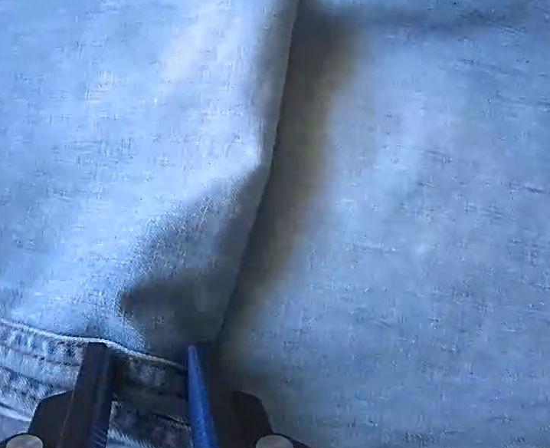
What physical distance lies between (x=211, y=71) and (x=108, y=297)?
0.262 feet

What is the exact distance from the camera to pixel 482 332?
12.9 centimetres

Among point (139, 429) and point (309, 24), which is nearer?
point (139, 429)

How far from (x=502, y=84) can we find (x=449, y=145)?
3.7 cm

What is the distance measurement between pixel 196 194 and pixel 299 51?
2.77 inches

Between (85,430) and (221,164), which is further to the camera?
(221,164)

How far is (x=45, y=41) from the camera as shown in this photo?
17.1 centimetres

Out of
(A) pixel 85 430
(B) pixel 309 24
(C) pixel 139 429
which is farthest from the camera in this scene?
(B) pixel 309 24

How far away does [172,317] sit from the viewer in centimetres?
13.0

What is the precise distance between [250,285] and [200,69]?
0.241ft

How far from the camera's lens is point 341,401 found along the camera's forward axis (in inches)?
4.95

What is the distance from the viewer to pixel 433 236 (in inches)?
5.50

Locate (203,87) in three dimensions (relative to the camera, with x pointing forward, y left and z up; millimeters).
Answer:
(151, 22, 44)

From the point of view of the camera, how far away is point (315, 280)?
13.8 cm

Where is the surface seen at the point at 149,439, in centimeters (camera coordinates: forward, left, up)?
(12.3, 3.3, -6.1)

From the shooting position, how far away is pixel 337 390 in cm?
12.7

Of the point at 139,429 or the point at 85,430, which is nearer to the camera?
the point at 85,430

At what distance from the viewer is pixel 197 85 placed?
15.3 cm

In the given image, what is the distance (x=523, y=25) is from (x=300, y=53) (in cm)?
9.7

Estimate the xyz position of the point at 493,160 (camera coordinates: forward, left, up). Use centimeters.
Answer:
(14.7, -7.4, 2.1)

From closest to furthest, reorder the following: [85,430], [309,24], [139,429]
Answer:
1. [85,430]
2. [139,429]
3. [309,24]

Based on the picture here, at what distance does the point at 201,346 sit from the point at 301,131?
75 mm

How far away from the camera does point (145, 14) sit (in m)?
0.170
